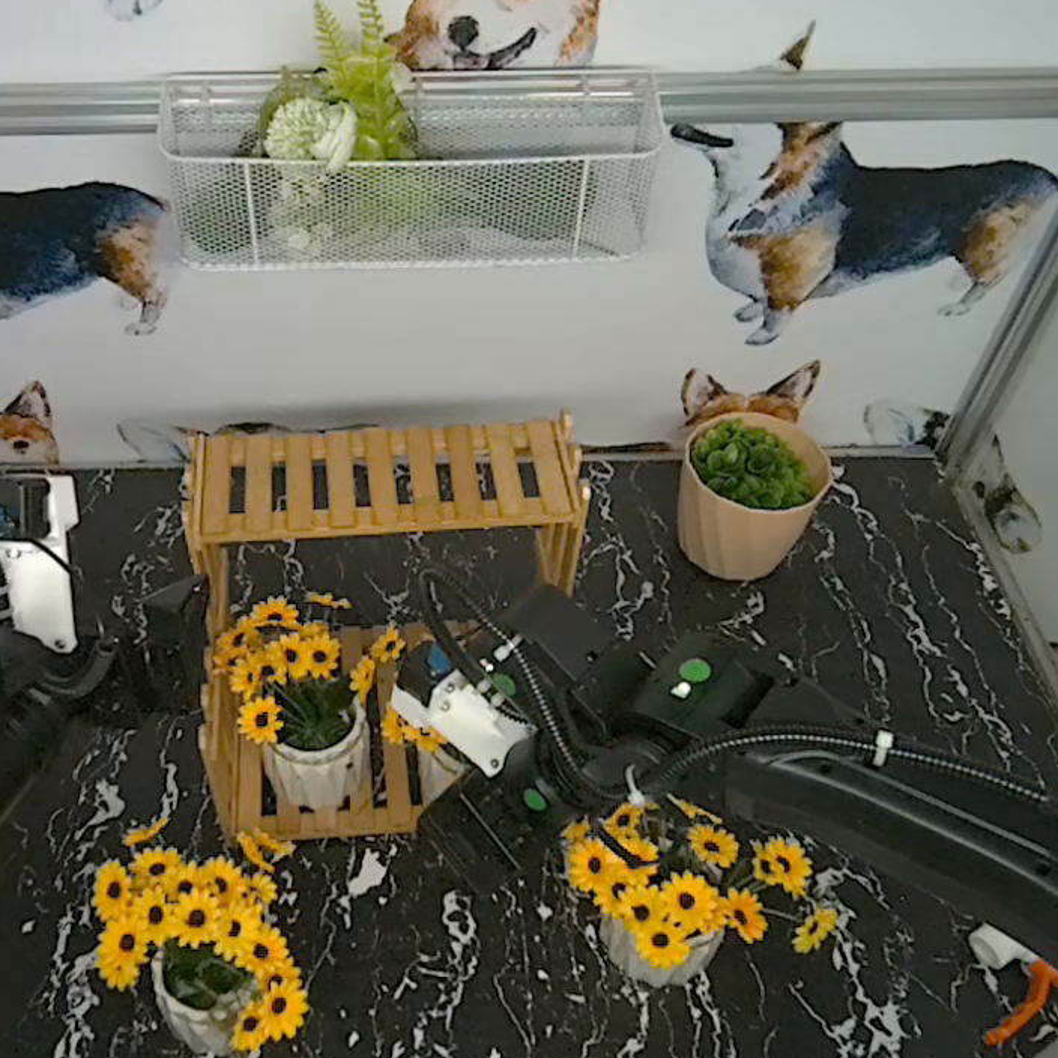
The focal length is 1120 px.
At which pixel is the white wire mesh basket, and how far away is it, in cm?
(543, 166), 86.0 cm
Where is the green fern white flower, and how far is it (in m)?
(353, 105), 0.835 m
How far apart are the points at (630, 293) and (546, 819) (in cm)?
62.8
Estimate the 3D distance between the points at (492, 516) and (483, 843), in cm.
24.8
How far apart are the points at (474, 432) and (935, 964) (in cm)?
55.7
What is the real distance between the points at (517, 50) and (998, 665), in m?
0.718
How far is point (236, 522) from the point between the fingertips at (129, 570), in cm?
14.9
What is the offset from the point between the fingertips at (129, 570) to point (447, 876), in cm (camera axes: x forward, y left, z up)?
1.1, -19.3, -18.9
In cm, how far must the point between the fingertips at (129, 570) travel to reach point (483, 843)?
27.3
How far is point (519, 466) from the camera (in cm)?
85.0
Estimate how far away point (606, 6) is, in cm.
91.0
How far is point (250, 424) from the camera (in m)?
1.232
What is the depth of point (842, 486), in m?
1.227
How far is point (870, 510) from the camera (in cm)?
120.2
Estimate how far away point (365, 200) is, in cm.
88.4
